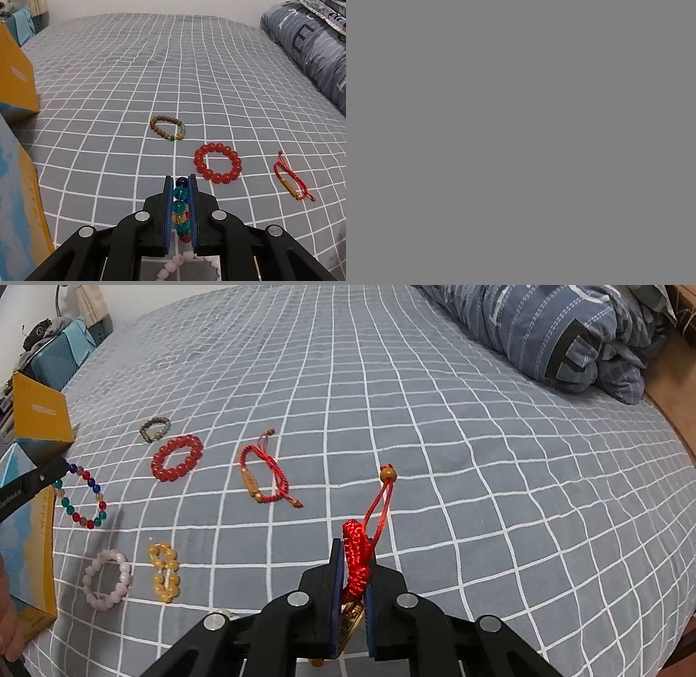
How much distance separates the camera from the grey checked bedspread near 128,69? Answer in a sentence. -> The range from the camera to the grey checked bedspread near 128,69 is 47.4 cm.
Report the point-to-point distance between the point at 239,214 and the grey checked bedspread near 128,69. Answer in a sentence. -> The grey checked bedspread near 128,69 lies at a distance from the point at 239,214 of about 45.1 cm.
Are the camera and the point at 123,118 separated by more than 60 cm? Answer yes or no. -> No.
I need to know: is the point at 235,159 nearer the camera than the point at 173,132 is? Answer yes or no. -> Yes.
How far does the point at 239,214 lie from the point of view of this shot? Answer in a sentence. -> From where the picture was taken, the point at 239,214 is about 20.5 cm away.
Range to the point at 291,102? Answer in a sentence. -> The camera is separated from the point at 291,102 by 42.5 cm.
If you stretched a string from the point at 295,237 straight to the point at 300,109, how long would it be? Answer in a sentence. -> The distance of the point at 295,237 from the point at 300,109 is about 36.6 cm.
